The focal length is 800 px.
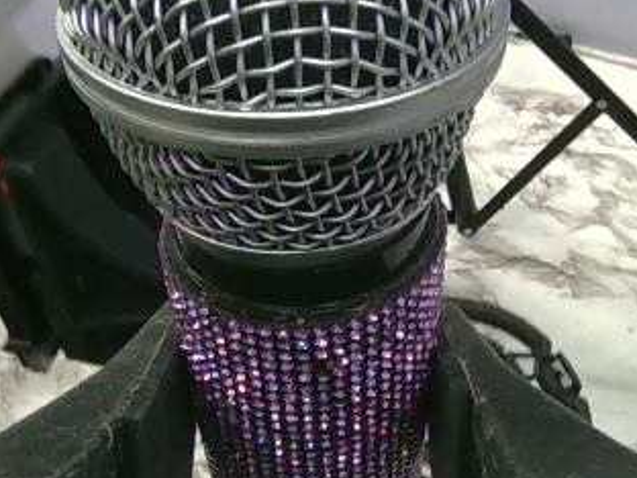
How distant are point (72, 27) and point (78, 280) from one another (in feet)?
0.68

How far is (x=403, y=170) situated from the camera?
0.09 meters

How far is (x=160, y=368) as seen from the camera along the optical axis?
10.8 centimetres

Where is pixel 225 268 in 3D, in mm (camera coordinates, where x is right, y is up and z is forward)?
(-11, -4, 97)

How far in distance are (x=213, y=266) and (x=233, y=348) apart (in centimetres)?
1.1

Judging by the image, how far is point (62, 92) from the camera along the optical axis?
26.8 centimetres

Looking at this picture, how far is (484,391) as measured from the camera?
99mm

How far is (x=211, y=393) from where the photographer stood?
10.0 centimetres

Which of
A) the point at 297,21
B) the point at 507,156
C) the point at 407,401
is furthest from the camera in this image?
the point at 507,156

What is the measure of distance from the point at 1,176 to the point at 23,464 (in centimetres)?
18.5

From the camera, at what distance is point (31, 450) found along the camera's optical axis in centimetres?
8.1

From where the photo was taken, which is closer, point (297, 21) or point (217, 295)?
point (297, 21)

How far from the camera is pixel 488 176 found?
674 millimetres

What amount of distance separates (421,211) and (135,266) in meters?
0.19

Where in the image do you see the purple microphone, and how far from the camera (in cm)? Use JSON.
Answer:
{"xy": [301, 231], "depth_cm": 8.8}

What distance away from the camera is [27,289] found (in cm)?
28.1

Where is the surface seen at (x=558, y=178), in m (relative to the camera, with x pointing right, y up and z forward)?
(0.197, 0.049, 0.648)

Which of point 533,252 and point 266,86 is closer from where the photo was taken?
point 266,86
